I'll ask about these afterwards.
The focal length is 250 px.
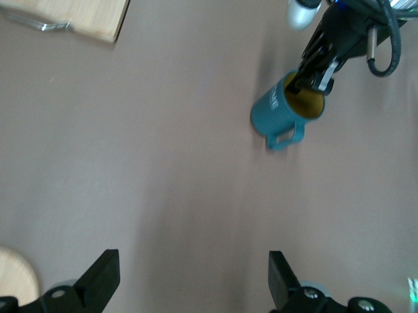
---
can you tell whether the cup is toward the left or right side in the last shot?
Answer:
right
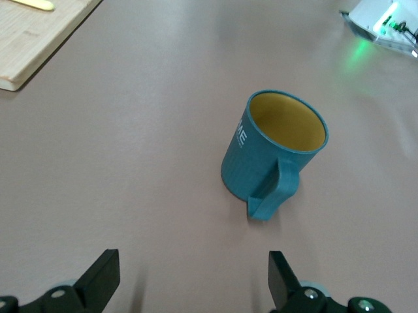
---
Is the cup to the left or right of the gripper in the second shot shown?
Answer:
right
